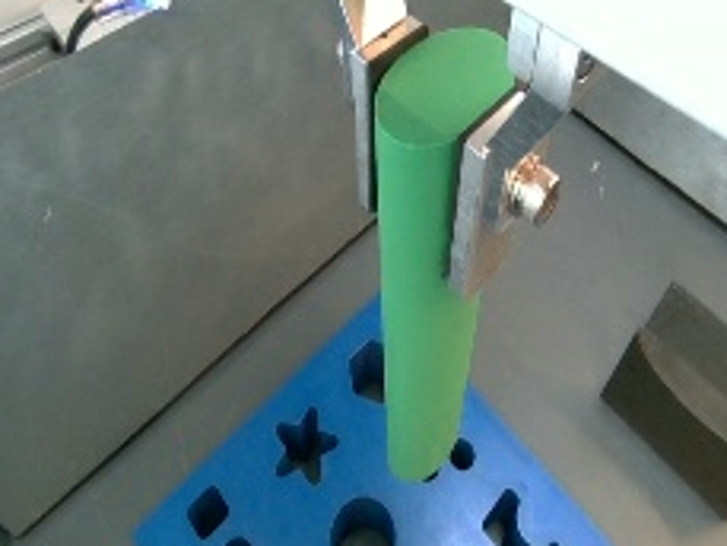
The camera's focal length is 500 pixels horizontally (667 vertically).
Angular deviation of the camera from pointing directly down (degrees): 41 degrees
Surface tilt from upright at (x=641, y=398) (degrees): 1 degree
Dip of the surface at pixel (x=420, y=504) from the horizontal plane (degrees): 1 degree
